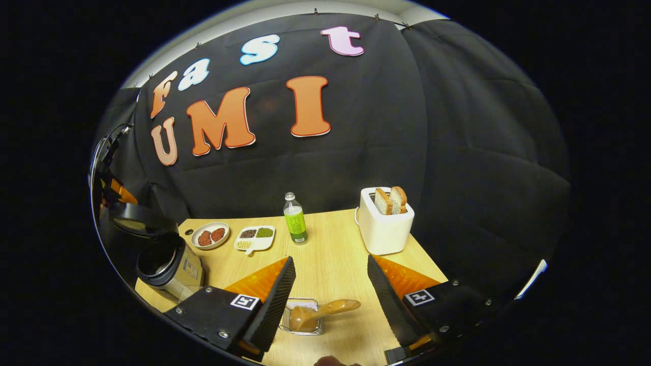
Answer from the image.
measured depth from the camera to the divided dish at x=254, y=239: 552 mm
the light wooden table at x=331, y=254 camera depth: 472 mm
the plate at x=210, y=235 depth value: 561 mm
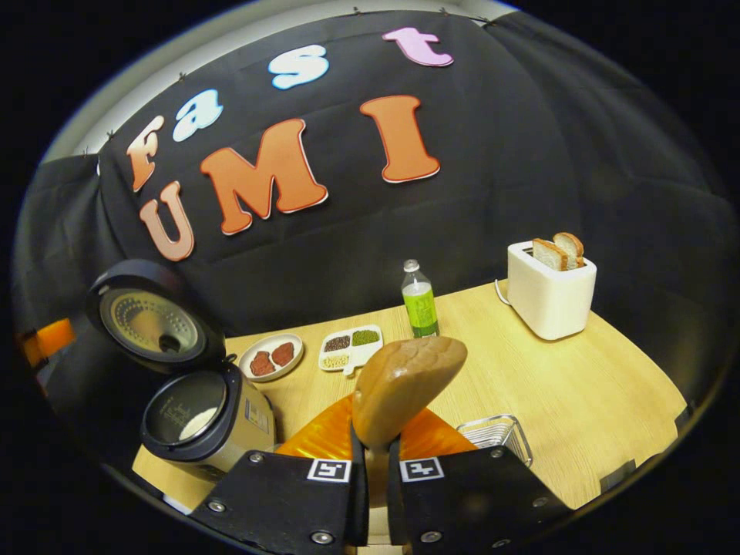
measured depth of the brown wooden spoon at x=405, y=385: 72 mm
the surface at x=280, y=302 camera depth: 782 mm
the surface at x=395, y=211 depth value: 654 mm
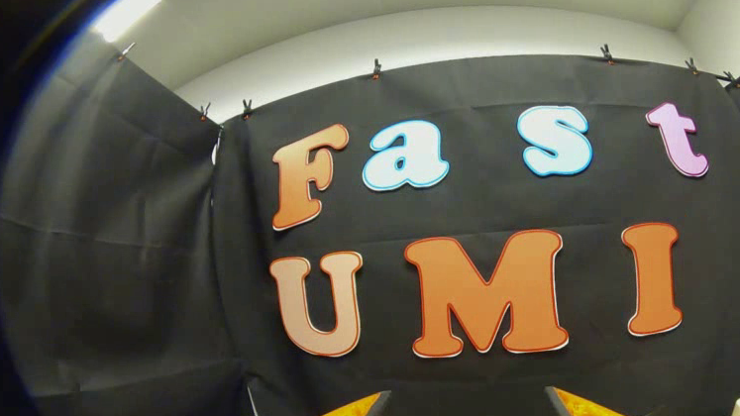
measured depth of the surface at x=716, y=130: 505 mm
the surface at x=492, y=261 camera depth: 674 mm
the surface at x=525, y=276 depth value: 630 mm
